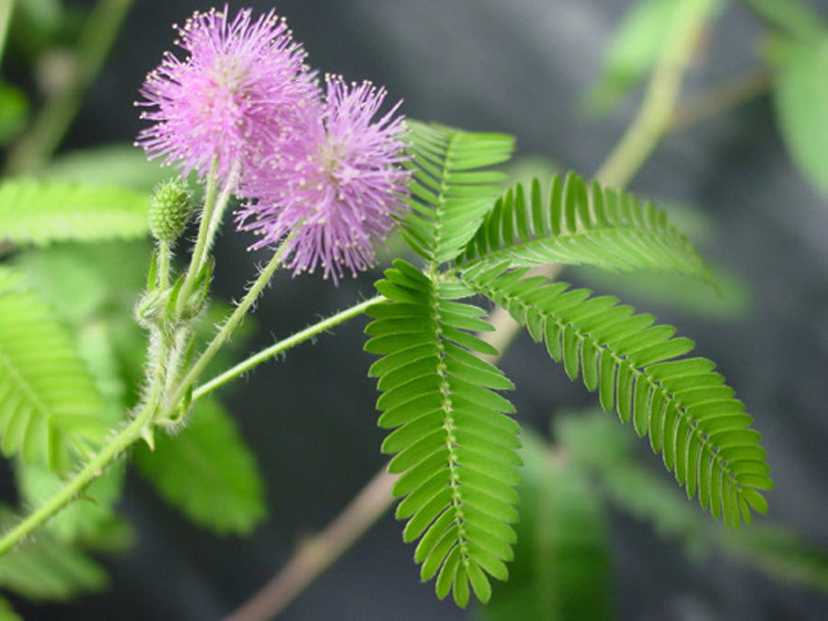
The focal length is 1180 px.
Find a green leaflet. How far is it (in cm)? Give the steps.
Location: (445, 433)
Opposite edges: (409, 265), (481, 599)
Apparent size = sqrt((481 - 409)**2 + (599 - 265)**2) = 342 px
Actual size ~ 4.0 cm
Depth = focal length * actual size / apparent size = 1180 * 4.0 / 342 = 13.8 cm
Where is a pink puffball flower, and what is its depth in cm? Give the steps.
Location: (332, 183)
Opposite edges: (288, 264), (384, 89)
Apparent size = sqrt((384 - 288)**2 + (264 - 89)**2) = 200 px
Actual size ~ 2.4 cm
Depth = focal length * actual size / apparent size = 1180 * 2.4 / 200 = 14.2 cm
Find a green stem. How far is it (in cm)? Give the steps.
Location: (282, 347)
Opposite edges: (192, 395), (382, 295)
Apparent size = sqrt((382 - 192)**2 + (395 - 295)**2) = 215 px
Actual size ~ 2.5 cm
Depth = focal length * actual size / apparent size = 1180 * 2.5 / 215 = 13.7 cm
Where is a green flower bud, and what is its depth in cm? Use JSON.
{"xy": [169, 211], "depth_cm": 14.1}
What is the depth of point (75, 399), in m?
0.15
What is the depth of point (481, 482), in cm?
13.8
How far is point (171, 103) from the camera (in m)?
0.14
